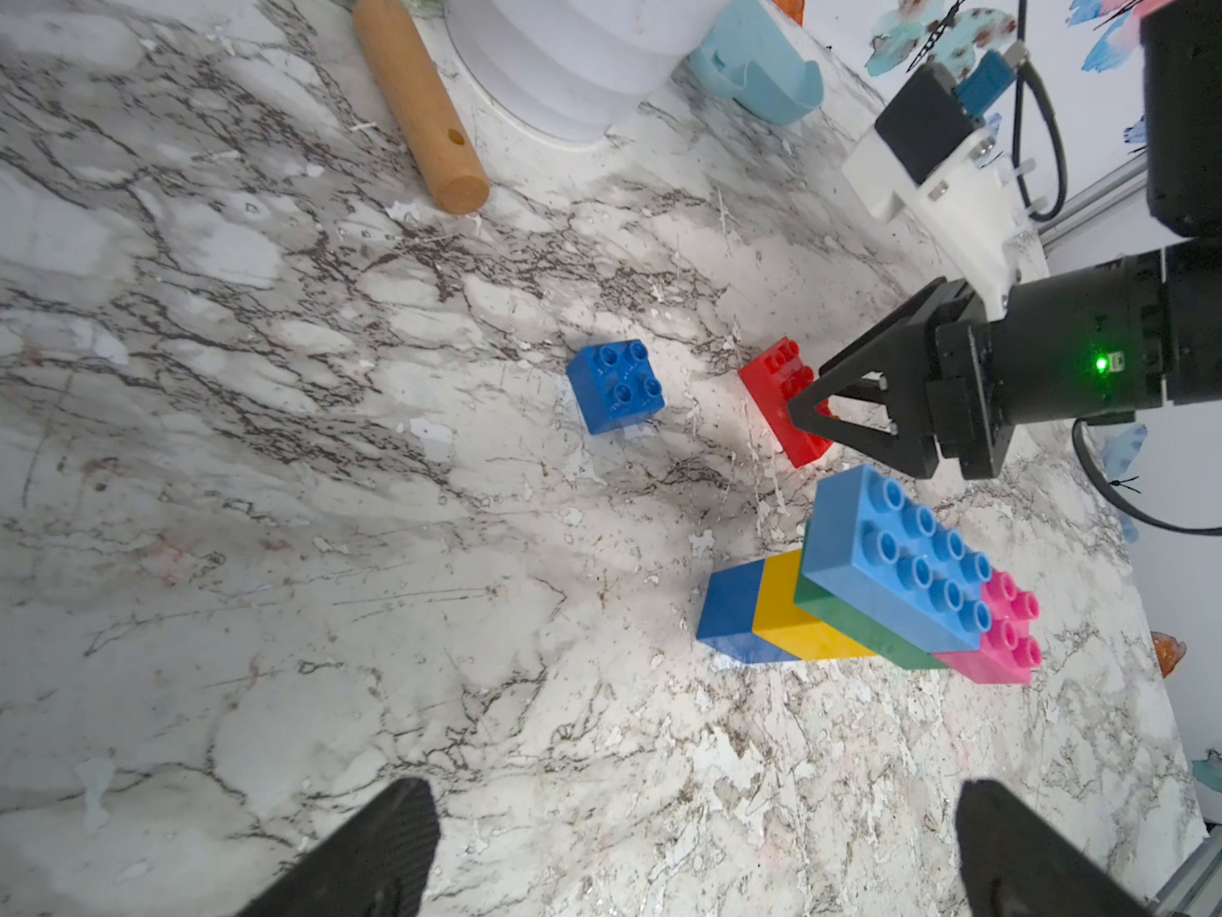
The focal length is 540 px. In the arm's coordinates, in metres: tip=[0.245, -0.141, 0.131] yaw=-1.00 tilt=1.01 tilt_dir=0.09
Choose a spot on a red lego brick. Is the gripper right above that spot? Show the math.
Red lego brick: pixel (778, 374)
Where the gripper would land: (483, 763)
Error right in the picture ≈ 0.128 m
Error up in the picture ≈ 0.178 m
Picture right, in the arm's axes = (cos(yaw), sin(yaw)) = (cos(-1.00), sin(-1.00)) = (0.540, -0.841)
Picture up, in the arm's axes = (-sin(yaw), cos(yaw)) = (0.841, 0.540)
Move = error right · picture right + error up · picture up = 0.128 · (0.540, -0.841) + 0.178 · (0.841, 0.540) = (0.219, -0.012) m
Goal = tip + move = (0.245, -0.141) + (0.219, -0.012) = (0.464, -0.153) m
Distance to move = √(0.219² + (-0.012)²) = 0.219 m
Lined up (within 0.02 m)? 0.219 ≥ 0.02, so no
